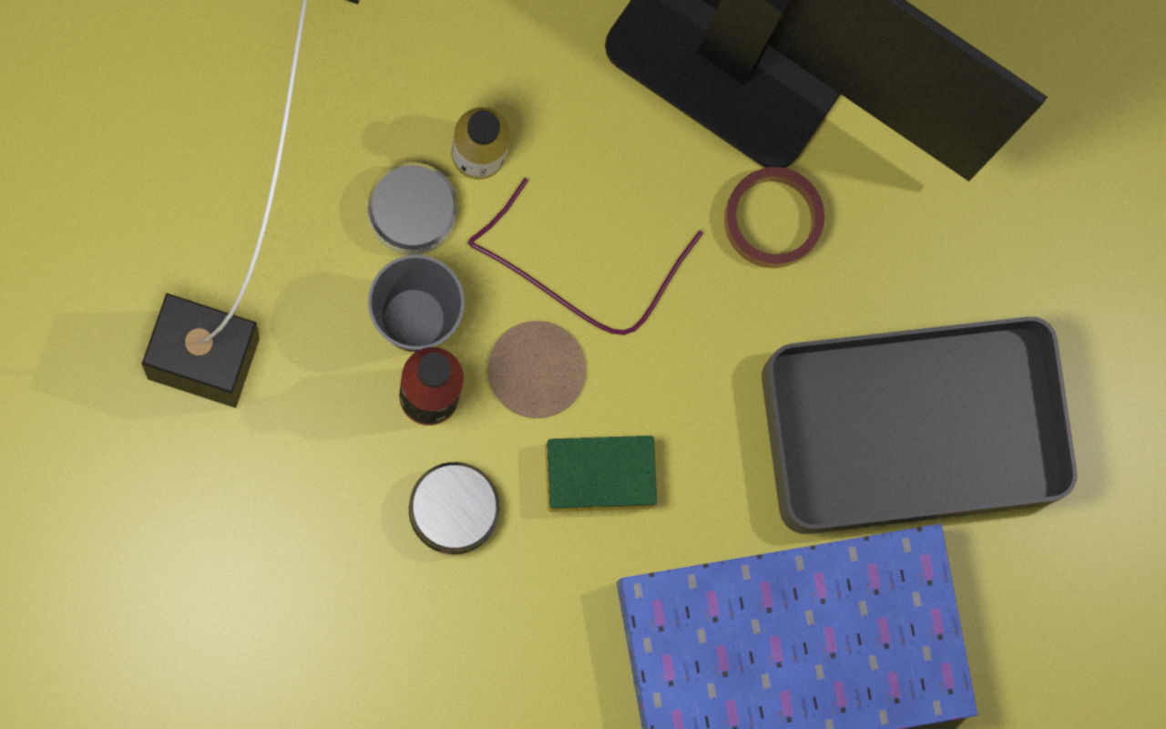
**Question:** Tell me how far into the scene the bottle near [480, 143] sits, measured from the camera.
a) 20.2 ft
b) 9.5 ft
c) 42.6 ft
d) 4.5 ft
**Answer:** b)

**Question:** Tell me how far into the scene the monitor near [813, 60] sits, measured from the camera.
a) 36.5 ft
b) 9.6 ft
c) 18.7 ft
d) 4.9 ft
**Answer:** b)

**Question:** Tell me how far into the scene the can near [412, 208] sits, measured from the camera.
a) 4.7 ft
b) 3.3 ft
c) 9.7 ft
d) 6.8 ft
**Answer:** c)

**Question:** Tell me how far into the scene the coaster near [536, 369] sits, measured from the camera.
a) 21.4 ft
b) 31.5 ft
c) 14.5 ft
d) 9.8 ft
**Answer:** d)

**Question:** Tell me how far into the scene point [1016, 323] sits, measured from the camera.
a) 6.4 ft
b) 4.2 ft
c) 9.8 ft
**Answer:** c)

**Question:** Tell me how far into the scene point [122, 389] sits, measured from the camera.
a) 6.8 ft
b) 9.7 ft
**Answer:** b)

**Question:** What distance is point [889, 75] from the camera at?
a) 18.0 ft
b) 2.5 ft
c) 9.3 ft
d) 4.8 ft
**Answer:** c)

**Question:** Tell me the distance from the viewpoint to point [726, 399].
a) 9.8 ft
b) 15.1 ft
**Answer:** a)

